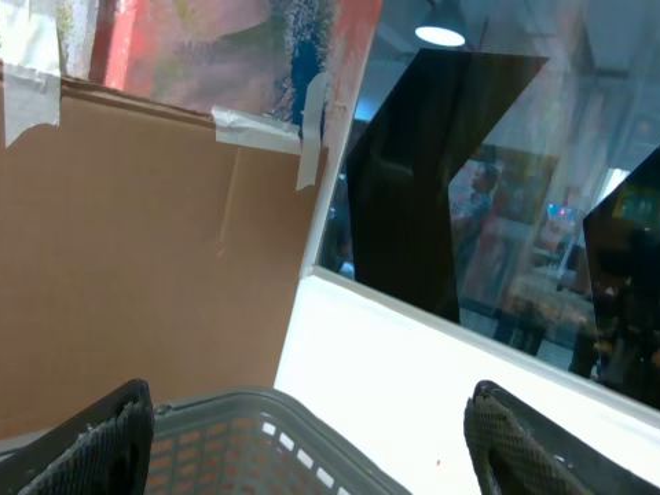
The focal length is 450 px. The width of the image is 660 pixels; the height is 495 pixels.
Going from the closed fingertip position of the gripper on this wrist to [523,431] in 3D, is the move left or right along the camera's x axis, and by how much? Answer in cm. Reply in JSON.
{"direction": "right", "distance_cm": 3.8}

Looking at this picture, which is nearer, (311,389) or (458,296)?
(458,296)

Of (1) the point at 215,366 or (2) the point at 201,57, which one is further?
(1) the point at 215,366

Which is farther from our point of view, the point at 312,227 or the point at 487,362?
the point at 312,227

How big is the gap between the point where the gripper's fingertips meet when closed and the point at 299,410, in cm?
50.1

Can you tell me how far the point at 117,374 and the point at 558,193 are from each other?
670 mm

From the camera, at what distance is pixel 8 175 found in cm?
40.7

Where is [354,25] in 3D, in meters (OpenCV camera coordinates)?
(0.039, -0.372, 0.748)

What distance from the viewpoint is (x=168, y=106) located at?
521 mm

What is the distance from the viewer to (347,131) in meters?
0.825

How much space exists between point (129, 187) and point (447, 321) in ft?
1.738

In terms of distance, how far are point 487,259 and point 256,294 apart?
1.251 feet

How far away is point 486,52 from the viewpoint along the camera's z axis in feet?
2.328

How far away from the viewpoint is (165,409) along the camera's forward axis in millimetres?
497

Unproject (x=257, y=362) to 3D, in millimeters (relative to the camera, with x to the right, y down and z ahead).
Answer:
(-134, 212, 820)

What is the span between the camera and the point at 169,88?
52.1 cm

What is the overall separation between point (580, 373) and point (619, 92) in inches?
15.53

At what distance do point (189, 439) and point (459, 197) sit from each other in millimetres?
536

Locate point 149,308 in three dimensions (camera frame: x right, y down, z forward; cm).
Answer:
(-24.4, 8.2, 58.8)

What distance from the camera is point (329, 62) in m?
0.730

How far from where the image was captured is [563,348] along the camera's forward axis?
0.669 metres

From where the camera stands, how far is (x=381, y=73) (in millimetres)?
804

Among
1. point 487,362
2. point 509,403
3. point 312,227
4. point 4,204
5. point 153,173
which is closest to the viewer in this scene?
point 509,403

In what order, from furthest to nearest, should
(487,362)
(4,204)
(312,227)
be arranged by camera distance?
(312,227), (487,362), (4,204)

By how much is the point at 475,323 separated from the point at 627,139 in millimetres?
338

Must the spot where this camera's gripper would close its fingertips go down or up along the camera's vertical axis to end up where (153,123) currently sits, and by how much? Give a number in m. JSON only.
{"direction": "up", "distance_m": 0.179}

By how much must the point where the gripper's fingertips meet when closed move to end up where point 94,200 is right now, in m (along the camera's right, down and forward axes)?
(-0.257, -0.086, 0.387)
